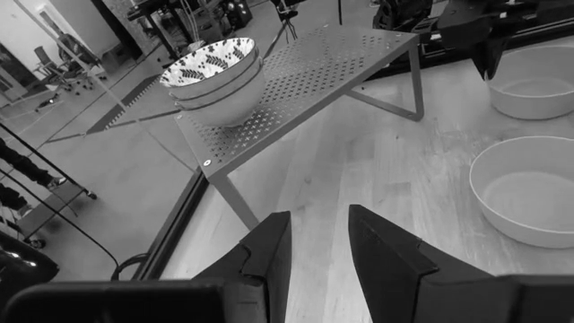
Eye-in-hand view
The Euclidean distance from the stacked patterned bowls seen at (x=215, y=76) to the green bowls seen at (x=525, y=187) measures 0.35 m.
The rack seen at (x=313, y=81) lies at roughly 0.37 m from the camera.
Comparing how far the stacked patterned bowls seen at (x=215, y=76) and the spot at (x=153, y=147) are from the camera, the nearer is the stacked patterned bowls seen at (x=215, y=76).
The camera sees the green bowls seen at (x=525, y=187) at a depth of 0.31 m.
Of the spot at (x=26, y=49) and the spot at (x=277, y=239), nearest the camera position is the spot at (x=277, y=239).
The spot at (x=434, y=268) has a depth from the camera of 0.06 m.
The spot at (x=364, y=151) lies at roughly 0.44 m from the camera.
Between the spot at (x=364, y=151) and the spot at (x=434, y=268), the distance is 0.39 m.
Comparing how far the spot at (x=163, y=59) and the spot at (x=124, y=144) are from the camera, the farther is the spot at (x=163, y=59).
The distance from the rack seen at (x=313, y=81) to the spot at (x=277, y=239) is 0.33 m.
